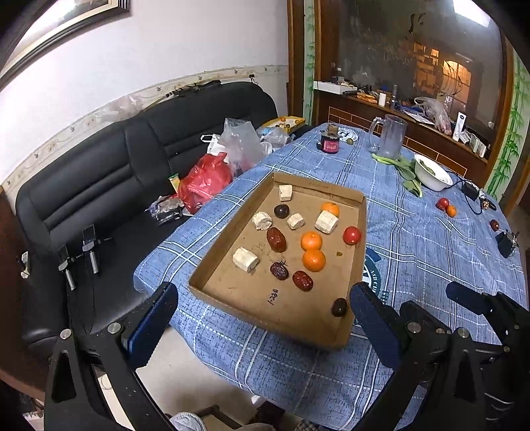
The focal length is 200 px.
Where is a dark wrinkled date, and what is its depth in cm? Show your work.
Location: (302, 280)
Opposite edges: (294, 272), (310, 289)
Size in pixels = sqrt((310 - 294)^2 + (289 - 272)^2) = 23 px
True size ≈ 3.2 cm
Distance from the camera = focal length * true size / size in pixels = 200 * 3.2 / 23 = 27.8 cm
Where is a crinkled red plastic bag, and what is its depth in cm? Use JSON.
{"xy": [210, 175], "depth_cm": 78.3}
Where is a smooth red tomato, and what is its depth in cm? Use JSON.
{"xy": [352, 234], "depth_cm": 31.6}
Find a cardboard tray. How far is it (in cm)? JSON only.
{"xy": [295, 313], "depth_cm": 24.5}
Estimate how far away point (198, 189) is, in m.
0.771
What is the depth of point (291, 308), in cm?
25.0
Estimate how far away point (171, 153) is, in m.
0.975
